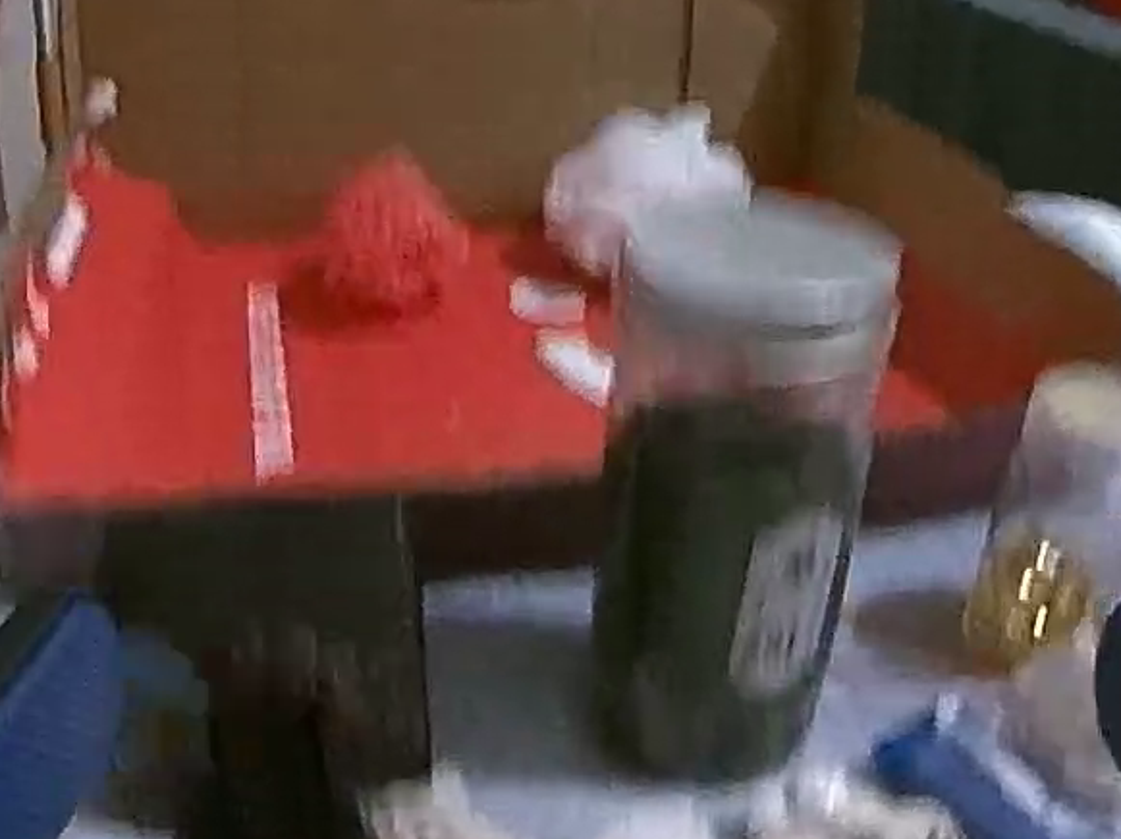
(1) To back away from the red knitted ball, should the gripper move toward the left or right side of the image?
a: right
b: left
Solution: a
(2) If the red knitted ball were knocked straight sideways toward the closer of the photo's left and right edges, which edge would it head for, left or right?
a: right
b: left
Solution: b
